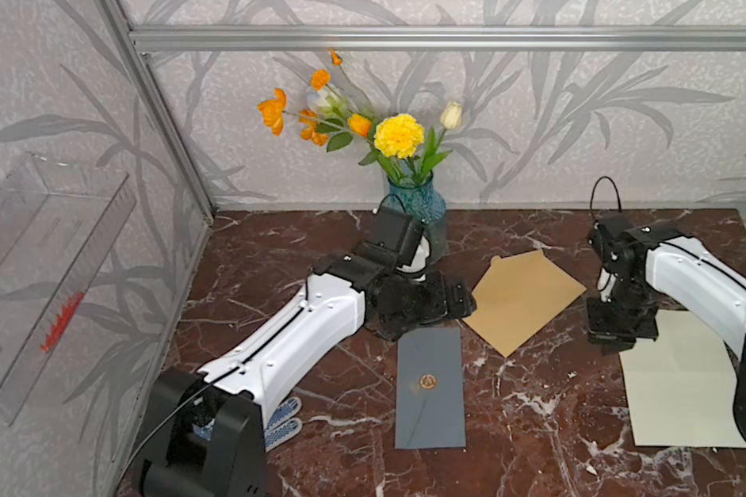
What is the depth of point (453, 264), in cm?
114.6
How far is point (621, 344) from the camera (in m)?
0.853
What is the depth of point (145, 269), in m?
1.053
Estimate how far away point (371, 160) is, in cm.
98.4
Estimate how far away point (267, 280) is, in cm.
112.0
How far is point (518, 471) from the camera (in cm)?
88.0
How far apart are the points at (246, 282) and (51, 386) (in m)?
0.368
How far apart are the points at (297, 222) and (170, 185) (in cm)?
24.9
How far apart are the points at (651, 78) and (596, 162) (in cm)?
20.3
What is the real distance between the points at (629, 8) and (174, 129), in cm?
83.4
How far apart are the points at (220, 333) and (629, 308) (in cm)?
71.1
